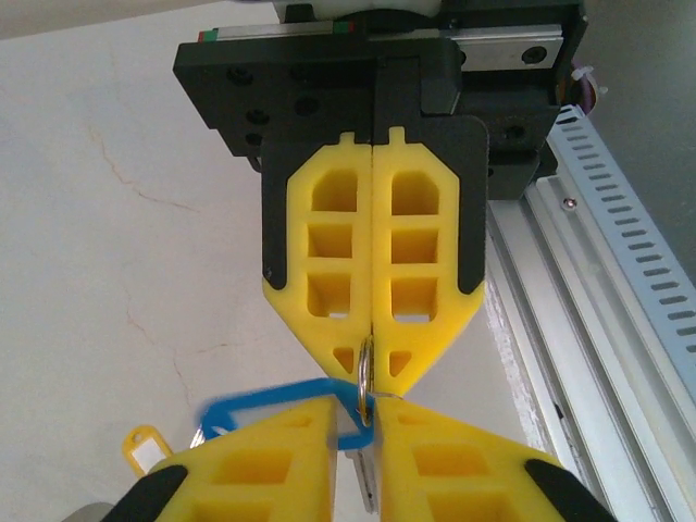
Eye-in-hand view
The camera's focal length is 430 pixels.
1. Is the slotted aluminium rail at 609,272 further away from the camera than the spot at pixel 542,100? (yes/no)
Yes
